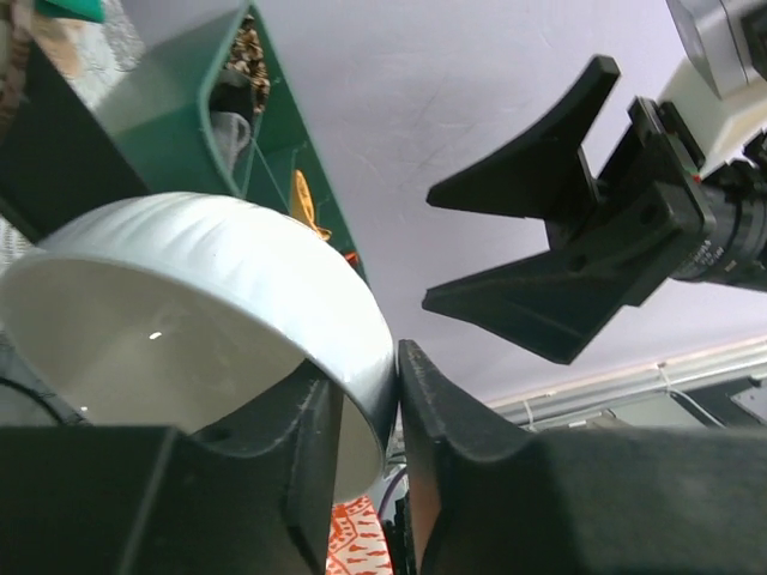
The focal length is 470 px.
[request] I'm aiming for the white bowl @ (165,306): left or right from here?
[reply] Hmm, left.
